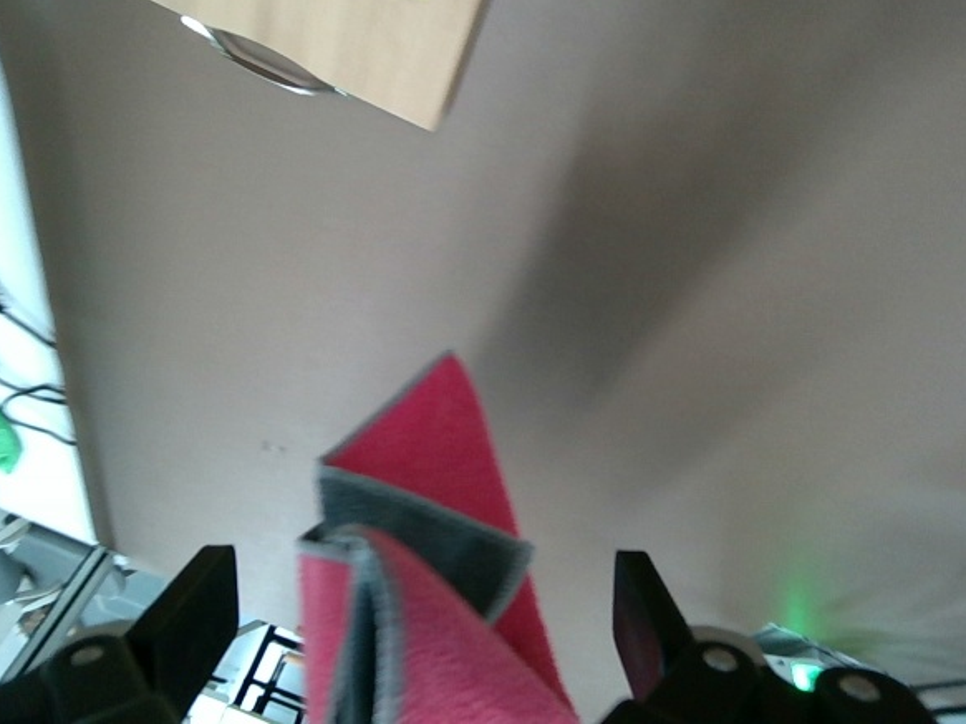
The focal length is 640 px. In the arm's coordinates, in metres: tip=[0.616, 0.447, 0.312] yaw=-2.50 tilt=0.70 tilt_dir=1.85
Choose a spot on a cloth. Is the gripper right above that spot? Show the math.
Cloth: pixel (423, 620)
Where the gripper would land: (430, 562)
Error right in the picture ≈ 0.002 m
Error up in the picture ≈ -0.003 m
Picture right, in the arm's axes = (cos(yaw), sin(yaw)) = (cos(-2.50), sin(-2.50)) = (-0.801, -0.598)
Picture up, in the arm's axes = (-sin(yaw), cos(yaw)) = (0.598, -0.801)
Move = error right * picture right + error up * picture up = 0.002 * (-0.801, -0.598) + (-0.003) * (0.598, -0.801) = (-0.003, 0.001) m
Target = tip + move = (0.616, 0.447) + (-0.003, 0.001) = (0.613, 0.448) m
Length of the move = sqrt((-0.003)^2 + 0.001^2) = 0.003 m
Lined up (within 0.02 m)? 0.003 < 0.02, so yes
